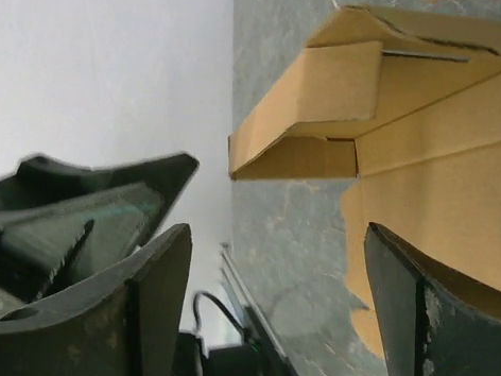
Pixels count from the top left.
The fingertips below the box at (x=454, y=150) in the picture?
yes
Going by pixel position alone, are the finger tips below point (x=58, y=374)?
no
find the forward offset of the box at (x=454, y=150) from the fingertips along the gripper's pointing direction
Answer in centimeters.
4.5 centimeters
